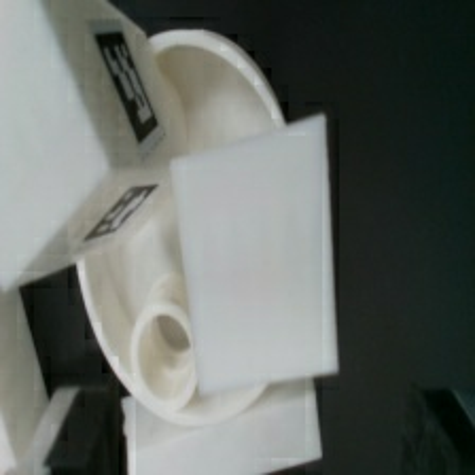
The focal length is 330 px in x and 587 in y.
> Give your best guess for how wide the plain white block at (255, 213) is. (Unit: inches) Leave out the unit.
1.3
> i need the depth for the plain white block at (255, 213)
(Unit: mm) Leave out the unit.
76
